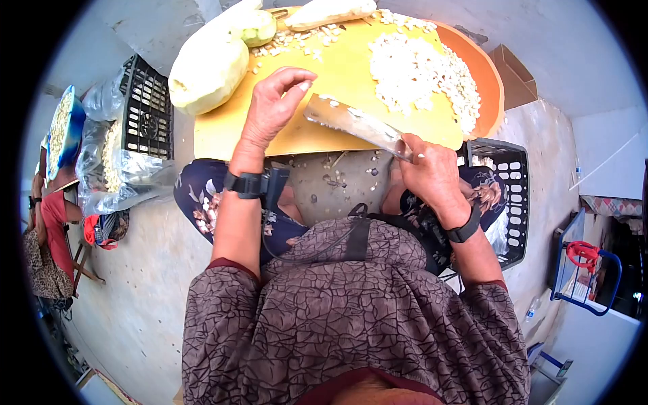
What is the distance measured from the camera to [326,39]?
1.167ft

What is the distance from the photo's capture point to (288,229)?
39.0cm

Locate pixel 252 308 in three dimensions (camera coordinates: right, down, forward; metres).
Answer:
(-0.089, 0.126, 0.216)

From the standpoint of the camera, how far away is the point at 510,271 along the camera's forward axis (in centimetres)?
82.1

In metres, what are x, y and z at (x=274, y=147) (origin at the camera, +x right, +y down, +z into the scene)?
(-0.094, -0.101, 0.372)

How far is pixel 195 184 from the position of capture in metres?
0.28

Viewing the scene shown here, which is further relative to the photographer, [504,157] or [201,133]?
[504,157]

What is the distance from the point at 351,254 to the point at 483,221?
0.25 meters

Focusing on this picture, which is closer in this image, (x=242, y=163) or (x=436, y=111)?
(x=242, y=163)

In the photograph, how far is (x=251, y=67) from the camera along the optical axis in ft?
1.16

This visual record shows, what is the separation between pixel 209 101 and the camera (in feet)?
0.93

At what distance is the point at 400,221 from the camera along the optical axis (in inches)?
16.49

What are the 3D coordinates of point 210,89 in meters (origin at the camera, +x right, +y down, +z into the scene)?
(-0.184, -0.178, 0.259)

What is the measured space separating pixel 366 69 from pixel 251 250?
409mm

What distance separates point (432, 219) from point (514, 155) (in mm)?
692

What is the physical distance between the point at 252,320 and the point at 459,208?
295mm

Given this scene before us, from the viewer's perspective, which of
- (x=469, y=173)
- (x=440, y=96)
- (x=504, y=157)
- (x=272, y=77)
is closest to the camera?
(x=272, y=77)

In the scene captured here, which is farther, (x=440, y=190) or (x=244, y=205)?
(x=244, y=205)

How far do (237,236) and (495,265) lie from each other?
15.45 inches

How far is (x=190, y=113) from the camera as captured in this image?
293 millimetres

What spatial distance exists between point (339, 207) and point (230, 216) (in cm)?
47.0

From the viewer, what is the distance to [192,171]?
0.29m

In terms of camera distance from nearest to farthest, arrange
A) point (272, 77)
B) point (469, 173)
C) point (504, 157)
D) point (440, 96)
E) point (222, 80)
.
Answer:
point (272, 77)
point (222, 80)
point (469, 173)
point (440, 96)
point (504, 157)
